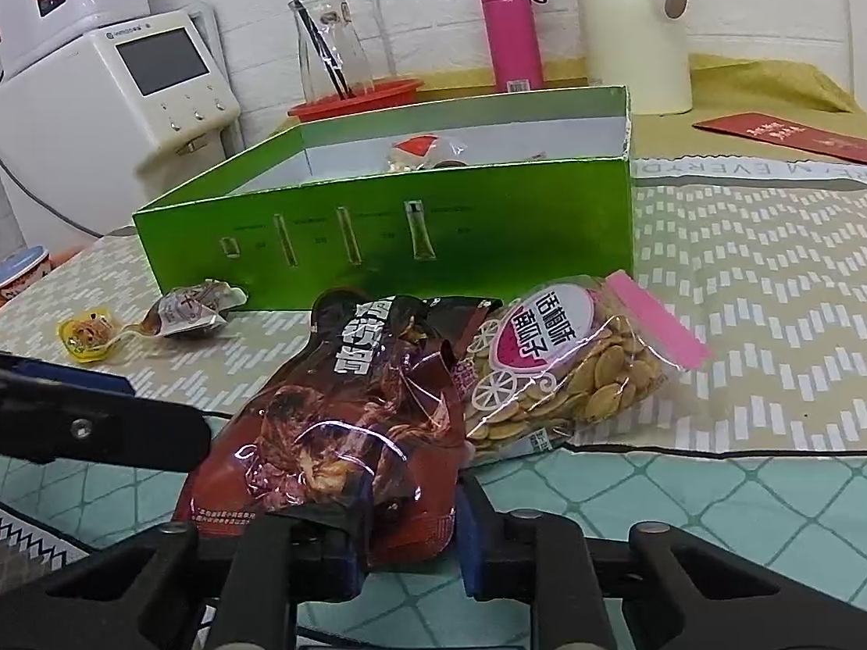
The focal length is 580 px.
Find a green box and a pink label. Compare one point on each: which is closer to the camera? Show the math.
Green box: at (305, 213), depth ≈ 27.3 cm
Pink label: at (544, 326), depth ≈ 18.9 cm
Compare the depths: 18.9 < 27.3
Closer: pink label
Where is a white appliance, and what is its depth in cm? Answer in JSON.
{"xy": [123, 115], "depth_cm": 70.9}
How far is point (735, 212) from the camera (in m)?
0.32
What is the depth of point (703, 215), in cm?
31.9
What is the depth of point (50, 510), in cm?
20.3
